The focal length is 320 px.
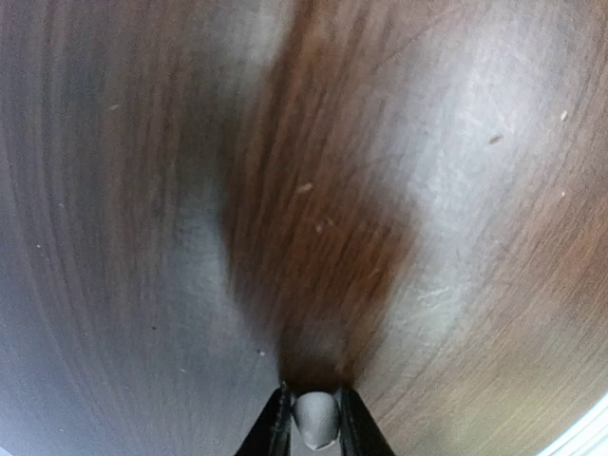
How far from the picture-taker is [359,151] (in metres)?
0.060

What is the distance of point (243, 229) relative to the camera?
6.9cm

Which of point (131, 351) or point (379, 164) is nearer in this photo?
point (379, 164)

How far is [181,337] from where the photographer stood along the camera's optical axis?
8.7 cm

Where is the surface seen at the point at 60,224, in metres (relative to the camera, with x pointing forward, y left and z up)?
(0.072, 0.072, 0.004)

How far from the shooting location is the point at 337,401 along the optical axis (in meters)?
0.094

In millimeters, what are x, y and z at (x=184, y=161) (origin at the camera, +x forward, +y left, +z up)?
(63, 27, 16)

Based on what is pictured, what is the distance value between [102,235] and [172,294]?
25mm

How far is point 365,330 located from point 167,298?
2.12 inches

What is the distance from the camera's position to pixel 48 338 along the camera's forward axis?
0.098 m

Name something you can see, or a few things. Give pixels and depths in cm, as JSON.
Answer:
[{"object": "small pale rounded earbud", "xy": [316, 424], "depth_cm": 8.6}, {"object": "dark wooden desk", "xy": [142, 190], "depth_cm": 6.6}]

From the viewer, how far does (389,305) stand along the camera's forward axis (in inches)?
3.00

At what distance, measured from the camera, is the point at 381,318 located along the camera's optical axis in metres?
0.078

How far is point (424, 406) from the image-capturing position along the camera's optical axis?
0.096m

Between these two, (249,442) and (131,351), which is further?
(131,351)

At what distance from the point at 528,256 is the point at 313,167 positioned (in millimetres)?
57

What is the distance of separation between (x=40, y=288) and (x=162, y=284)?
58 millimetres
